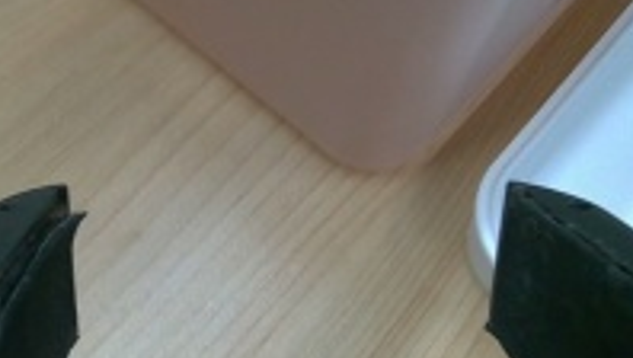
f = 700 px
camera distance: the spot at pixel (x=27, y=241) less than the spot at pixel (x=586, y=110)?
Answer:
Yes
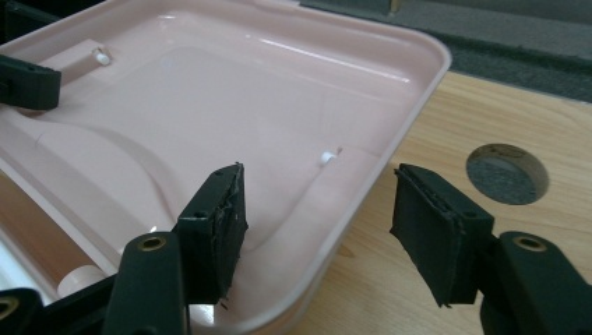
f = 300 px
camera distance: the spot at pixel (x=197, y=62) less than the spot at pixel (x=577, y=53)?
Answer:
Yes
